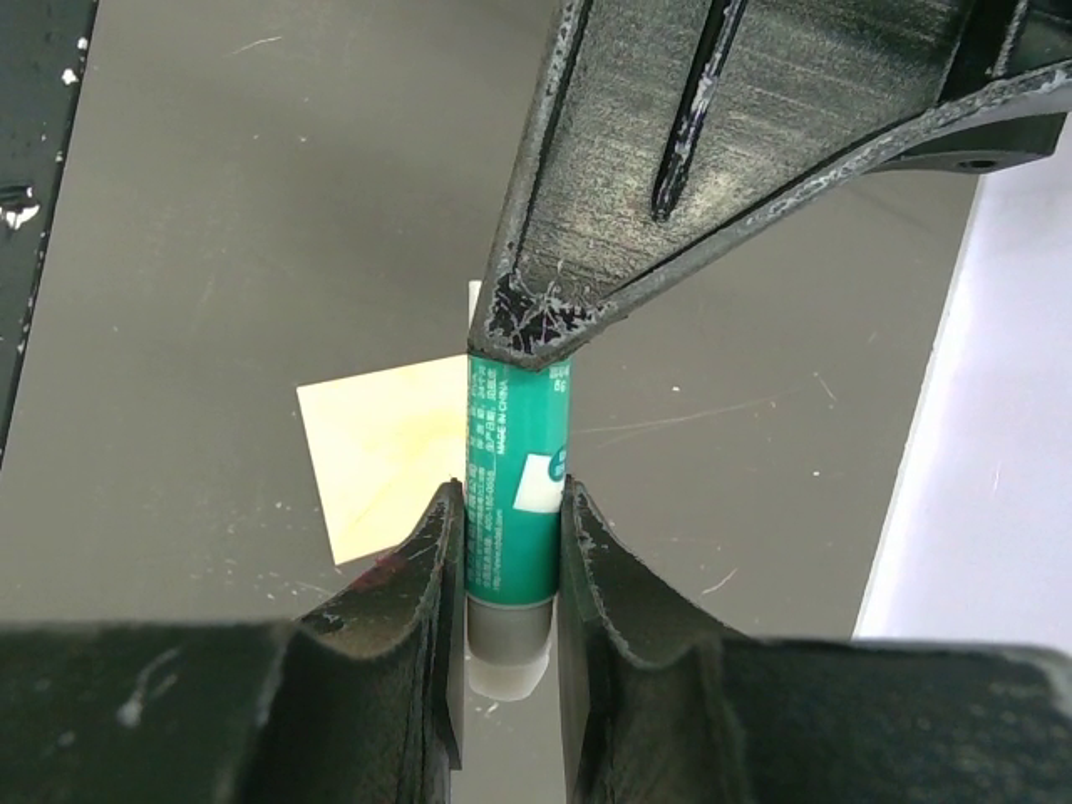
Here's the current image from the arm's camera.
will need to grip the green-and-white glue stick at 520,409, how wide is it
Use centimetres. 1.7 centimetres
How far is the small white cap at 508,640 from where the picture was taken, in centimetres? 12.5 centimetres
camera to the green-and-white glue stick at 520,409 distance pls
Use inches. 4.5 inches
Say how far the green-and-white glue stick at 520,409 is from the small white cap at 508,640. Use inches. 1.8 inches
